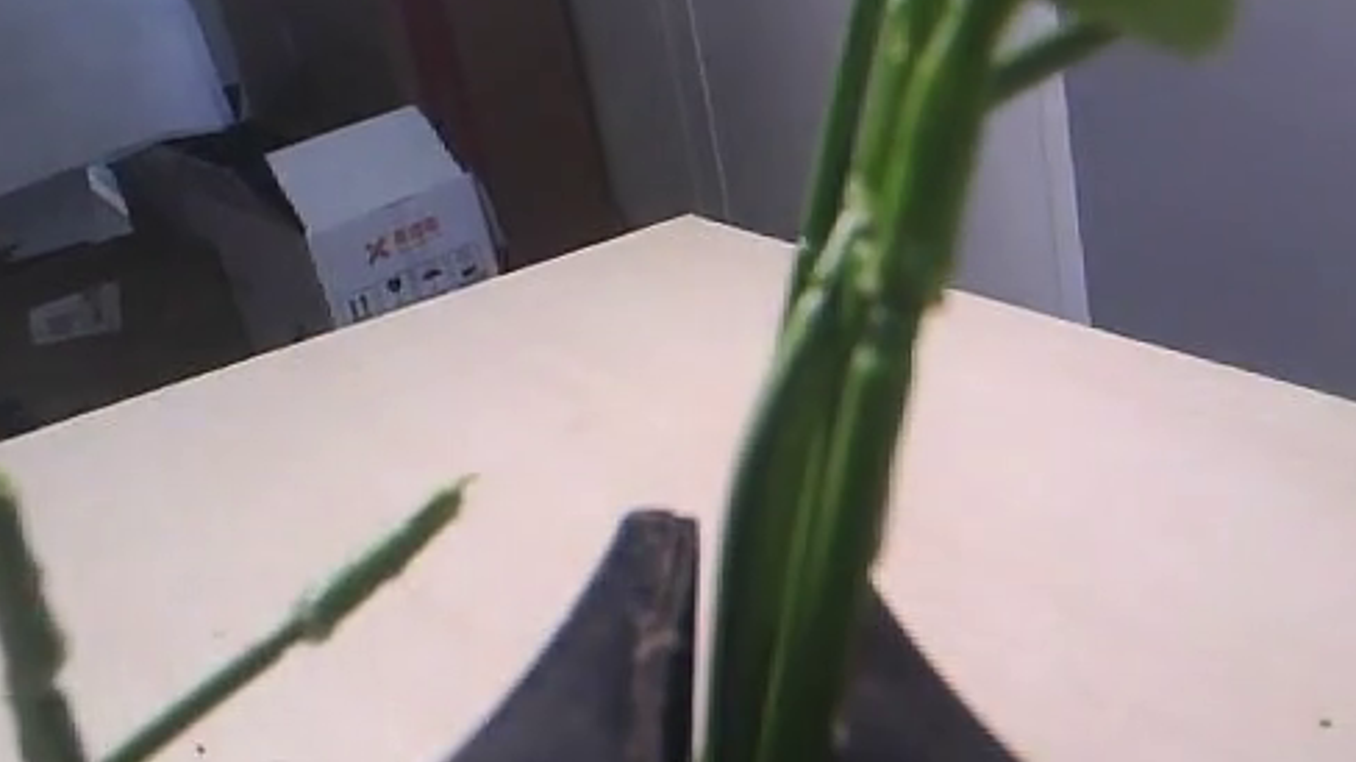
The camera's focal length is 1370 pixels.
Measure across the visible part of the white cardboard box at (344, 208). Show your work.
Physical span: about 32.4 cm
Edge pixels: (215, 249), (464, 172)
Span in the image = sqrt((464 - 215)^2 + (249 - 172)^2) = 261 px
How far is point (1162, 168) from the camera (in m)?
0.896
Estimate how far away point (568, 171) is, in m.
1.800
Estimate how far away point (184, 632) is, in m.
0.506
